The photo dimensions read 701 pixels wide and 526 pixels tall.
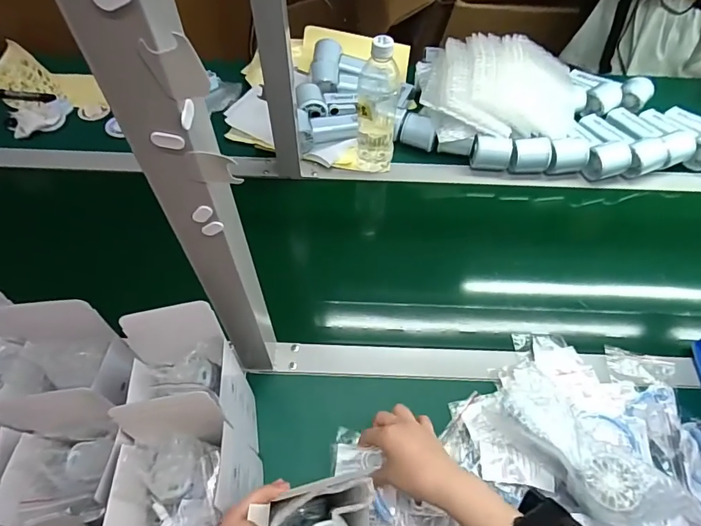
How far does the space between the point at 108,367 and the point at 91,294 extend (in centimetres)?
117.6

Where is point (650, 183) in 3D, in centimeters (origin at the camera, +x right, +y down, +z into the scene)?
(52.0, -13.8, 75.8)

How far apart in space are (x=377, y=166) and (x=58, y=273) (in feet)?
3.523

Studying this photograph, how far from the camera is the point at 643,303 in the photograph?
61.7 centimetres

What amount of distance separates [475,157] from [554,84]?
0.707ft

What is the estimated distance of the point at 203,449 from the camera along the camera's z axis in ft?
1.190

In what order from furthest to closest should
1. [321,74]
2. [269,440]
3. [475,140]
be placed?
[321,74]
[475,140]
[269,440]

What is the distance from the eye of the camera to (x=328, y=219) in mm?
987

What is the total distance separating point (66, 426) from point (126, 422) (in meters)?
0.074

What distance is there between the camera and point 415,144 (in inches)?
29.99

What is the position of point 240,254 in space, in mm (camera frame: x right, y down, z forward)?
(-96, -8, 380)

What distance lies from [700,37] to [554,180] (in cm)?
47.9

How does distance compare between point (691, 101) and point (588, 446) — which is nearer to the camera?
point (588, 446)

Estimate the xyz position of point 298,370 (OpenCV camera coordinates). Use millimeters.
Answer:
(-67, 140, 570)

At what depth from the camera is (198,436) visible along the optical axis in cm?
36.5

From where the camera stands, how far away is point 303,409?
21.98 inches

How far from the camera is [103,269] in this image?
4.509 ft

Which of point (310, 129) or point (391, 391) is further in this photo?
point (310, 129)

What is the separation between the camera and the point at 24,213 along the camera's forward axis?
1162 mm

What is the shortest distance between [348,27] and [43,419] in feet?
5.624

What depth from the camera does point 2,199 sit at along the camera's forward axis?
3.635ft

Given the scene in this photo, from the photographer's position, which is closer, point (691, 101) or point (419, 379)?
point (419, 379)

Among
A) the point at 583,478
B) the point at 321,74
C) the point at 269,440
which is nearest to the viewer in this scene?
the point at 583,478
